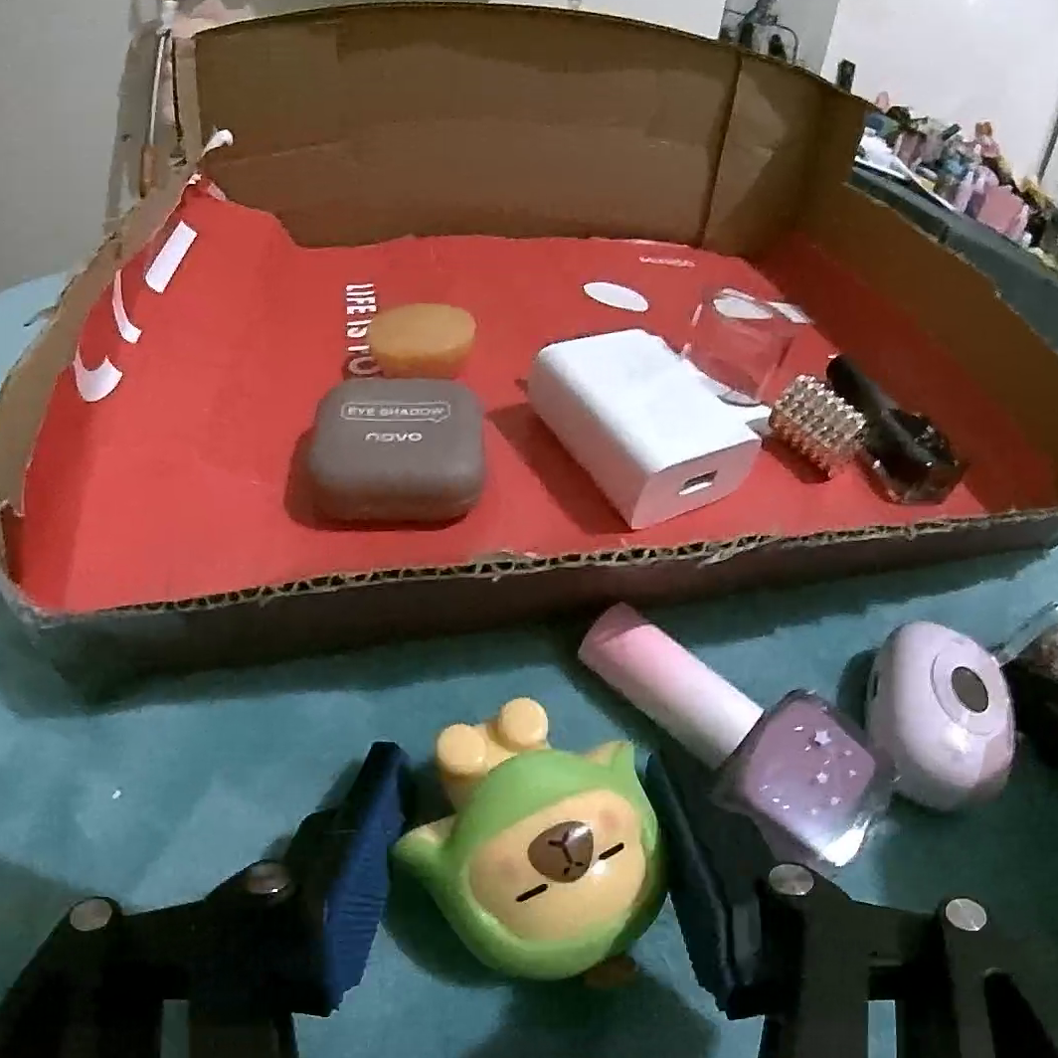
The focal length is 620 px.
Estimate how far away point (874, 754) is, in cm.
11.7
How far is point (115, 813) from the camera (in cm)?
10.5
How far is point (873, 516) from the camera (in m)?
0.188
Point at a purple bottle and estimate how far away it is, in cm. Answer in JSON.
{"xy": [797, 766], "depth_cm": 11.2}
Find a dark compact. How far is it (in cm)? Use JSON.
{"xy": [394, 446], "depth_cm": 15.0}
